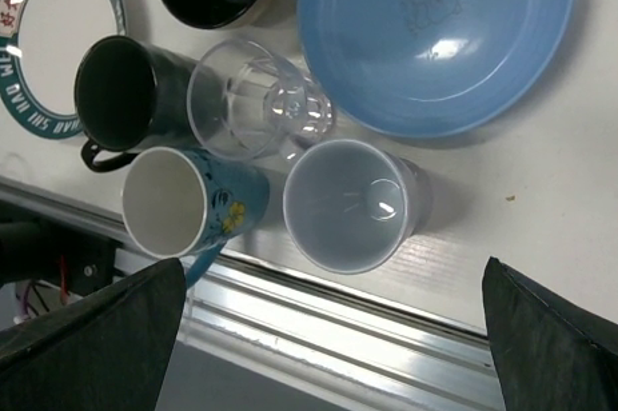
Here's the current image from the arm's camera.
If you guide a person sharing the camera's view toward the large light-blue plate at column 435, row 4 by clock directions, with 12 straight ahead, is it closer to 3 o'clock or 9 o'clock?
3 o'clock
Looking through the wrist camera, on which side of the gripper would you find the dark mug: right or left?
left
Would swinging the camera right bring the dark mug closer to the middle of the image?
no
